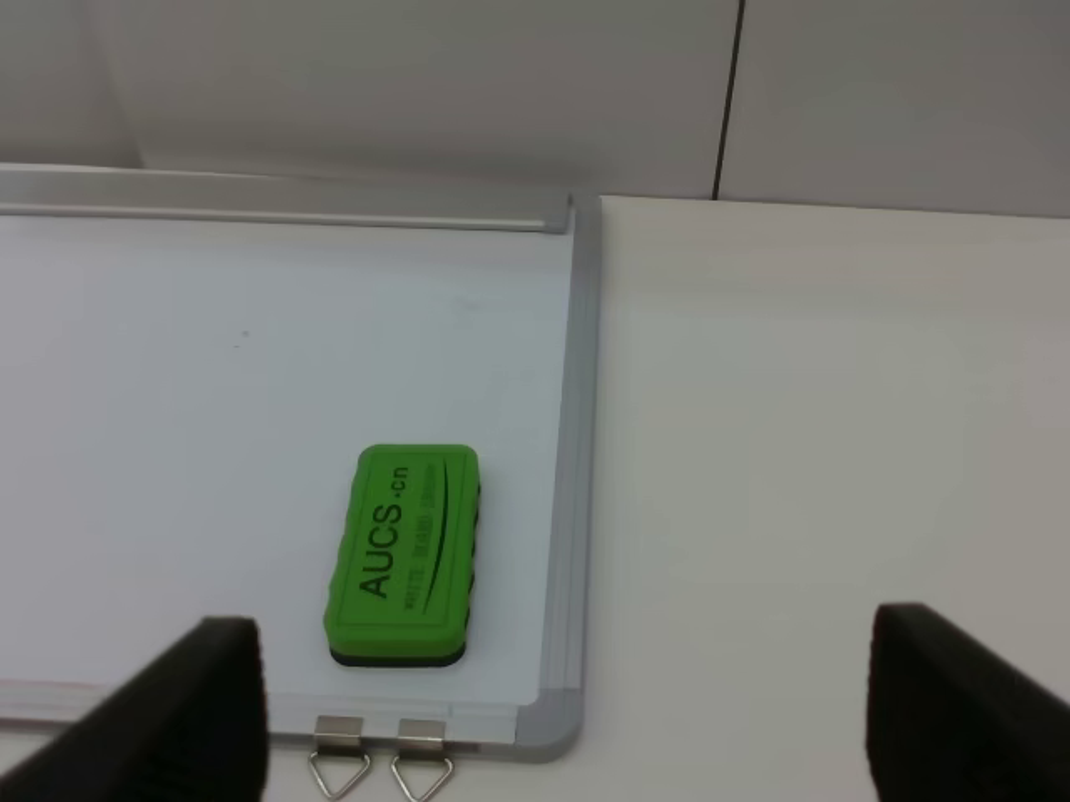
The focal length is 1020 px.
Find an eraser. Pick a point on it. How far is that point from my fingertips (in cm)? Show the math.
Where the fingertips would meet: at (560, 654), depth ~ 12.0 cm
Eraser: at (403, 553), depth ~ 44.3 cm
Ahead = object depth - fingertip depth = 44.3 - 12.0 = 32.3 cm
Right of the fingertips ~ -6.1 cm
Down from the fingertips ~ 3.6 cm
Total distance = sqrt(ahead**2 + right**2 + down**2) = sqrt(32.3**2 + (-6.1)**2 + 3.6**2) = 33.1 cm
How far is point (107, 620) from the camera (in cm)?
44.8
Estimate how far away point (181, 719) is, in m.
0.10
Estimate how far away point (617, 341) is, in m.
0.56
